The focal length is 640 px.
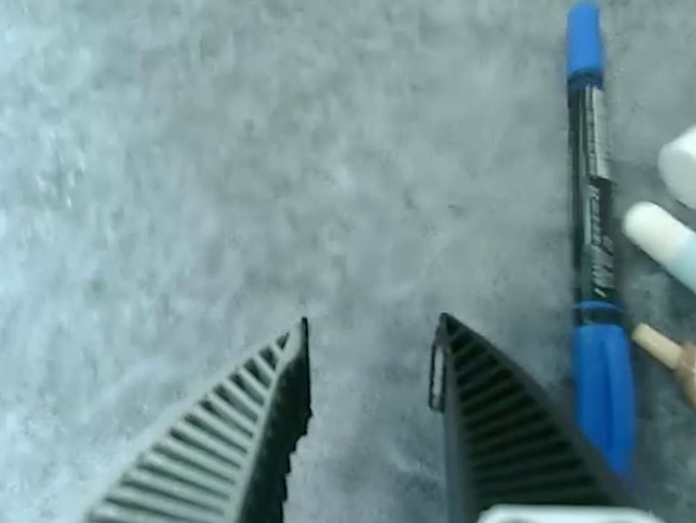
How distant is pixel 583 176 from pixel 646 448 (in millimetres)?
67

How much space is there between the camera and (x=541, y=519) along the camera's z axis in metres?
0.077

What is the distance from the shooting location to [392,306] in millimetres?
167

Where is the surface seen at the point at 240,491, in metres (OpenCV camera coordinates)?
(-0.014, 0.031, 0.088)

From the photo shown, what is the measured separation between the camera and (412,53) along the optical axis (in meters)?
0.188

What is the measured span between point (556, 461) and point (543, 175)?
98mm

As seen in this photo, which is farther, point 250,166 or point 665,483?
point 250,166

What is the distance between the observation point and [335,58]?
0.192 metres

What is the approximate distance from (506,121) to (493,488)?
0.116 m

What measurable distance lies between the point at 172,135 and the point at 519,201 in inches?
4.05

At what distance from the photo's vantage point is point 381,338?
0.165 meters

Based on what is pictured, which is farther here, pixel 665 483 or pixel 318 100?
pixel 318 100

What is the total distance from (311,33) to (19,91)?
0.094 meters

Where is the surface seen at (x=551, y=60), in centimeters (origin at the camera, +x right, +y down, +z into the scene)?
(5.8, -5.7, 18.0)

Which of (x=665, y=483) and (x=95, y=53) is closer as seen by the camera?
(x=665, y=483)

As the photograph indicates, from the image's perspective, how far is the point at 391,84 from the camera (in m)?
0.186

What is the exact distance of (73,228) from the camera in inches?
7.39

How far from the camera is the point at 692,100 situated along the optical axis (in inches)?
6.67

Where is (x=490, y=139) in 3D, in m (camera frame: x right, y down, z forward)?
(0.040, -0.034, 0.176)

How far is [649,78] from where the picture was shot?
0.173 m

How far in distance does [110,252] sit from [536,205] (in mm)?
119
